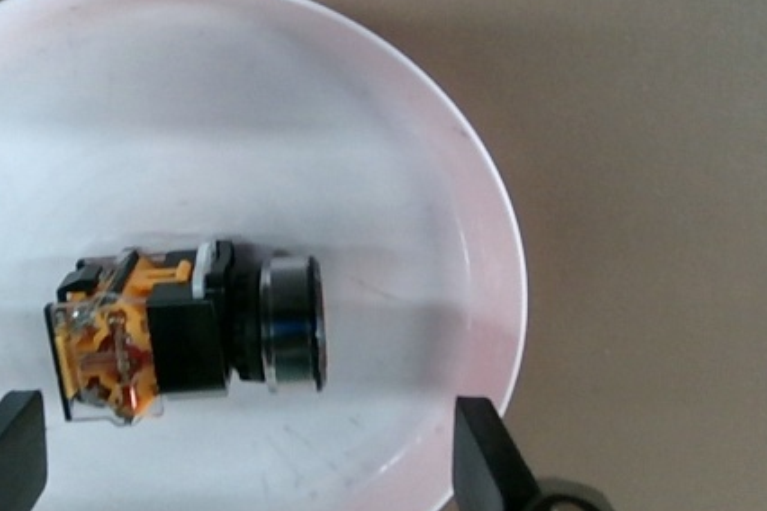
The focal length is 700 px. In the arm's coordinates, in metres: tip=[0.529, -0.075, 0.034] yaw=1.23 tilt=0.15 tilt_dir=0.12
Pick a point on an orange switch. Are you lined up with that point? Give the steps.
Orange switch: pixel (180, 328)
Where the gripper would land: (254, 382)
Gap right in the image ~ -0.018 m
Gap up in the image ~ 0.017 m
Image right, in the arm's axes = (cos(yaw), sin(yaw)) = (cos(1.23), sin(1.23)) = (0.334, 0.942)
Image up, in the arm's axes = (-sin(yaw), cos(yaw)) = (-0.942, 0.334)
Move = gap right * image right + gap up * image up = -0.018 * (0.334, 0.942) + 0.017 * (-0.942, 0.334) = (-0.022, -0.011) m
New position = tip + move = (0.529, -0.075) + (-0.022, -0.011) = (0.507, -0.086) m
Length of the move = sqrt((-0.022)**2 + (-0.011)**2) = 0.025 m
Lined up (within 0.02 m)? 0.025 >= 0.02, so no
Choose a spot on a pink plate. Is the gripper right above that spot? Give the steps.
Pink plate: pixel (83, 139)
Where the gripper would land: (254, 382)
Gap right in the image ~ -0.042 m
Gap up in the image ~ 0.059 m
Image right, in the arm's axes = (cos(yaw), sin(yaw)) = (cos(1.23), sin(1.23)) = (0.334, 0.942)
Image up, in the arm's axes = (-sin(yaw), cos(yaw)) = (-0.942, 0.334)
Move = gap right * image right + gap up * image up = -0.042 * (0.334, 0.942) + 0.059 * (-0.942, 0.334) = (-0.070, -0.020) m
New position = tip + move = (0.529, -0.075) + (-0.070, -0.020) = (0.459, -0.095) m
Length of the move = sqrt((-0.070)**2 + (-0.020)**2) = 0.073 m
Lined up (within 0.02 m)? 0.073 >= 0.02, so no
